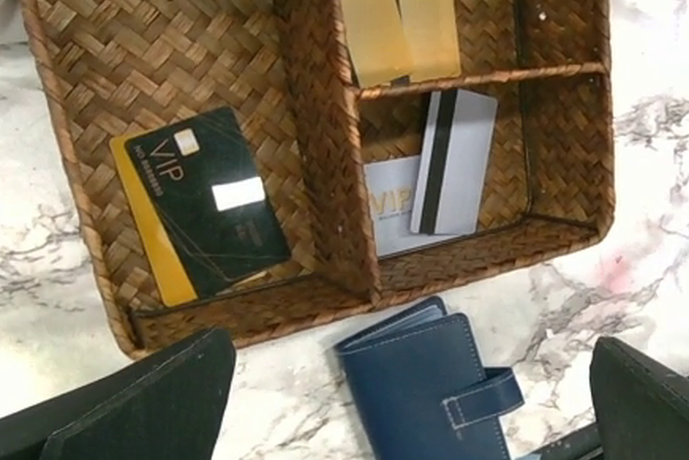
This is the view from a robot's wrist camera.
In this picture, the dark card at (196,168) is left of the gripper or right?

Left.

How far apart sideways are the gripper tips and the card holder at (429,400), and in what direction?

Right by 0.5 cm.

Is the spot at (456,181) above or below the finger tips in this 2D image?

Above.

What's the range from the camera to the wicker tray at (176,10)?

28.8 cm.

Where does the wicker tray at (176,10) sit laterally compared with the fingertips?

Left by 11.3 cm.

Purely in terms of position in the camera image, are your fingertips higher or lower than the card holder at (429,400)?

Higher.

